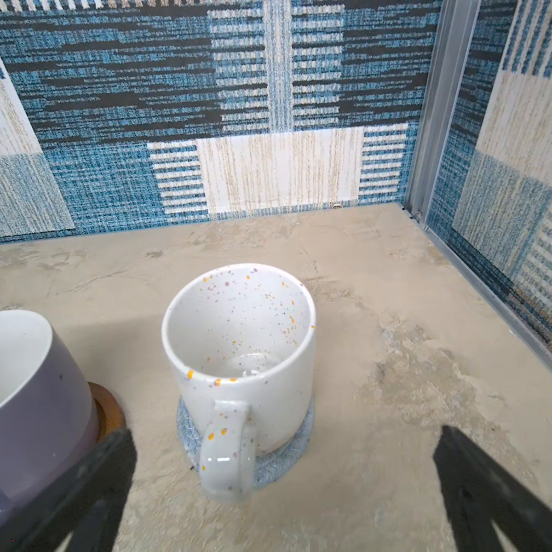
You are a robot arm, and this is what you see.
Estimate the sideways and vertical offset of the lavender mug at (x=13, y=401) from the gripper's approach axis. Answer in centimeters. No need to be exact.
14 centimeters left; 4 centimeters down
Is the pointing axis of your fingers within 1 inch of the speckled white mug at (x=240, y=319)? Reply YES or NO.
NO
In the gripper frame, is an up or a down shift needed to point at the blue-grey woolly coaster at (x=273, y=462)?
down
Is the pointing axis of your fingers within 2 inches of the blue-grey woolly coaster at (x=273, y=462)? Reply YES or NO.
NO
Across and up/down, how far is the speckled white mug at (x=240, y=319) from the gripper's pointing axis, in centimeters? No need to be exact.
4 centimeters left; 5 centimeters down
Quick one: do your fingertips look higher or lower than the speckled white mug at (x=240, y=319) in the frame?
lower
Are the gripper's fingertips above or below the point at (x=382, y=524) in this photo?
above
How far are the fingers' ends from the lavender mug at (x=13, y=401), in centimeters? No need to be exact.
15 centimeters
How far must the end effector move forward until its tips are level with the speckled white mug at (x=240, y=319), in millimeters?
139 millimeters
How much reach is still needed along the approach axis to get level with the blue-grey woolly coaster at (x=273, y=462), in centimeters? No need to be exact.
7 centimeters
